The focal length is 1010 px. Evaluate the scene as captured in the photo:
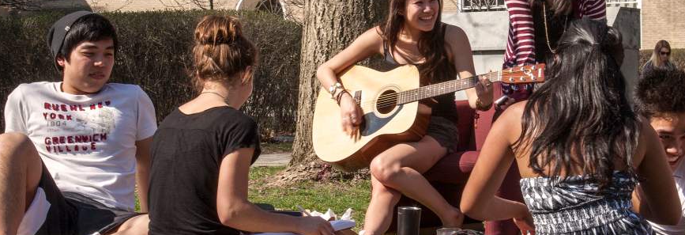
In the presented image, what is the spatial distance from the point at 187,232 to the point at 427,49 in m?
1.95

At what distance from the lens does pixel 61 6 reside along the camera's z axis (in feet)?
122

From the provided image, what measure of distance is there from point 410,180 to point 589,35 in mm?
2085

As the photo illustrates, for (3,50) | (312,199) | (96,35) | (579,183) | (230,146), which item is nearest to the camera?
(579,183)

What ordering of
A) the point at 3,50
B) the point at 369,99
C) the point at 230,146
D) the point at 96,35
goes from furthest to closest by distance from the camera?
the point at 3,50 → the point at 369,99 → the point at 96,35 → the point at 230,146

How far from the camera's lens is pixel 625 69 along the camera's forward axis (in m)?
9.13

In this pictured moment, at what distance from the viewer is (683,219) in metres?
3.85

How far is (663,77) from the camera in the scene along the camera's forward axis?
3610 millimetres

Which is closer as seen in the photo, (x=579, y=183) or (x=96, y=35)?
(x=579, y=183)

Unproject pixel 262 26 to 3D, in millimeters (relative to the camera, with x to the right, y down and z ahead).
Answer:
(-1085, -1243, 13892)

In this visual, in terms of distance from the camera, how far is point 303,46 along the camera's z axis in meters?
8.35

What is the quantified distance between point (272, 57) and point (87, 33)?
9439mm

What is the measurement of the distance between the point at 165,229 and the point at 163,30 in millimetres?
10174

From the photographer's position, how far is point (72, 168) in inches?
184

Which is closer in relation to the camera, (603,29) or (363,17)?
(603,29)

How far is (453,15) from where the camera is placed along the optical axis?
9.58 meters

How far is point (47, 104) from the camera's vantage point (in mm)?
4674

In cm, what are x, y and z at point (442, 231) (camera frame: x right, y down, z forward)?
(41, 46, 410)

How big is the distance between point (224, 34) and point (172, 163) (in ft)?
1.74

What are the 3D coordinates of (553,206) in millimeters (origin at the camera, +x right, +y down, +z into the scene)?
(662, 278, 3127)

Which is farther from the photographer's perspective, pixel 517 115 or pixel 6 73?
pixel 6 73

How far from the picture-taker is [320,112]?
5852mm

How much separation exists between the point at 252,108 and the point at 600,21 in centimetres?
1101
